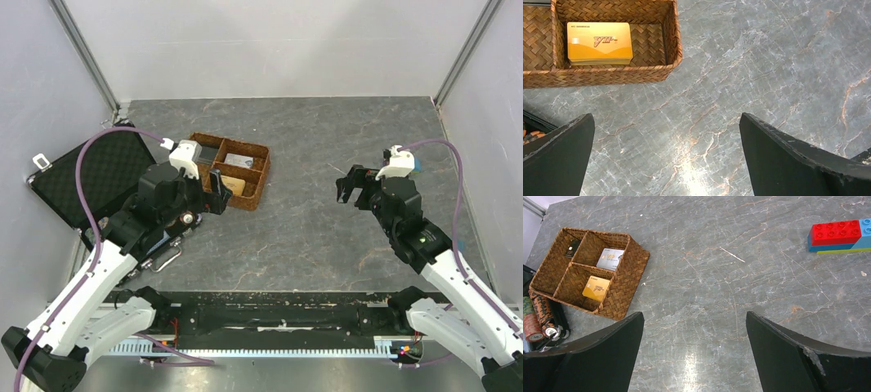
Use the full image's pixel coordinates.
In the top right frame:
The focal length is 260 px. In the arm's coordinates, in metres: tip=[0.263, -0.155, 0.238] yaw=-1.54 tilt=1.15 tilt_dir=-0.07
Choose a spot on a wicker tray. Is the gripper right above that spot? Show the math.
Wicker tray: at (558, 6)
Going straight down, the gripper lands at: (632, 140)
Gap right in the picture: about -0.104 m
Gap up in the picture: about 0.160 m
Picture right, in the arm's axes = (cos(yaw), sin(yaw)) = (cos(-1.54), sin(-1.54)) = (0.031, -1.000)
Picture up, in the arm's axes = (-sin(yaw), cos(yaw)) = (1.000, 0.031)
Move = gap right * picture right + gap up * picture up = -0.104 * (0.031, -1.000) + 0.160 * (1.000, 0.031) = (0.157, 0.109) m
New position = tip + move = (0.263, -0.155) + (0.157, 0.109) = (0.420, -0.046) m
Distance to move = sqrt(0.157^2 + 0.109^2) = 0.191 m
Lined up (within 0.02 m)? 0.191 >= 0.02, so no
